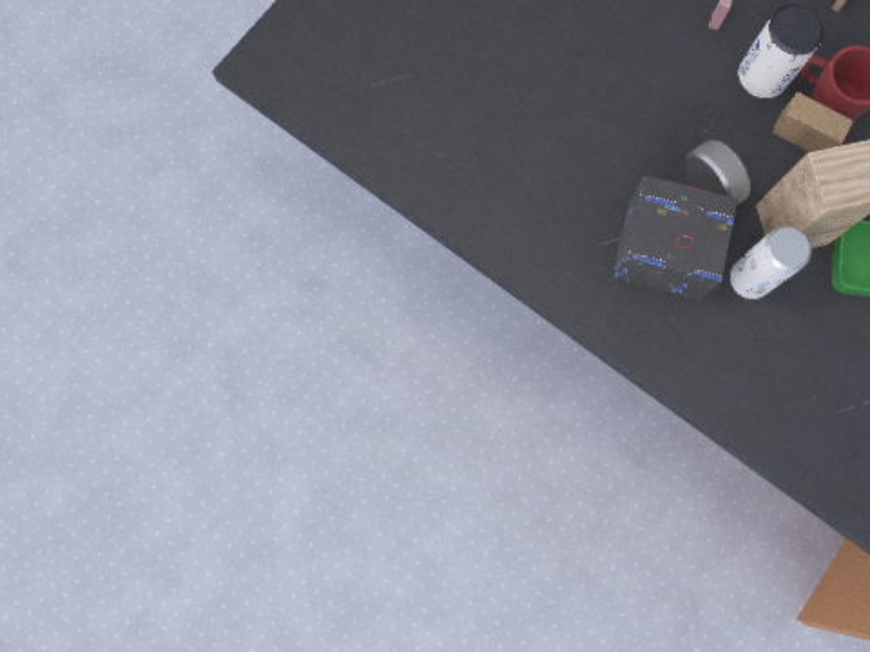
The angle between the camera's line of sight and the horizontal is 78 degrees.
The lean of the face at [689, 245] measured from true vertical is 90 degrees.
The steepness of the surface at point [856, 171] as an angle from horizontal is 0 degrees.
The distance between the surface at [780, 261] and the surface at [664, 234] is 13.2 cm.
